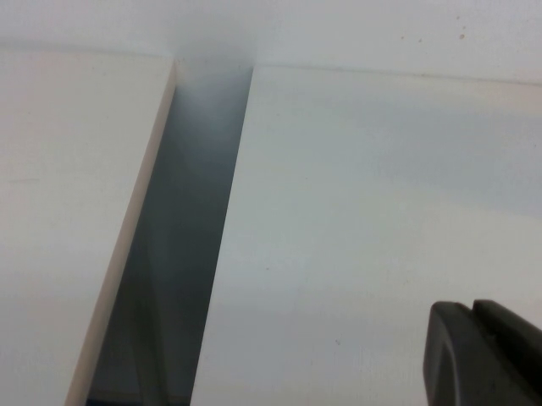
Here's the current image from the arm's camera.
Prompt: Pick the nearer of the spot at pixel (x=57, y=59) and the spot at pixel (x=380, y=234).
Response: the spot at pixel (x=380, y=234)

Prompt: what depth is the spot at pixel (x=237, y=45) at
Response: 620 mm

Prompt: what is distance of the spot at pixel (x=56, y=235) to the camera
Response: 375 mm

Prompt: Is the spot at pixel (x=47, y=76) more distant from the camera than 1000 mm?
Response: no

Prompt: In this image, is the spot at pixel (x=163, y=108) over 200 mm away from the camera?
Response: yes

